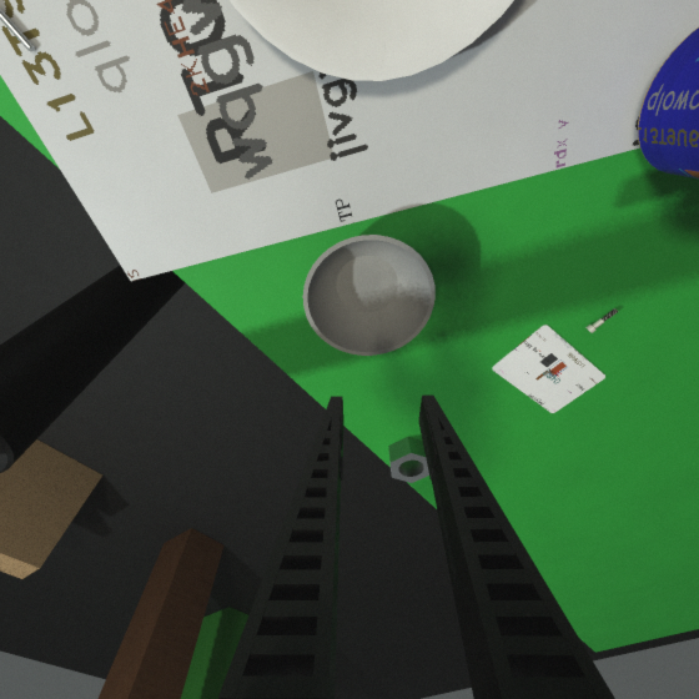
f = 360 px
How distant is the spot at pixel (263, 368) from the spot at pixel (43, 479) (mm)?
Just about 1056mm.
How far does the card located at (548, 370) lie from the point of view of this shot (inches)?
Its depth is about 11.7in.
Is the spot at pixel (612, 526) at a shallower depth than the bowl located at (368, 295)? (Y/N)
N
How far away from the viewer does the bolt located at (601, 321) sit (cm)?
About 26.9cm from the camera.
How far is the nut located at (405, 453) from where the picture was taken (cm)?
That's 32.9cm.
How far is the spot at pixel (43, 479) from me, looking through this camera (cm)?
The depth is 145.9cm.
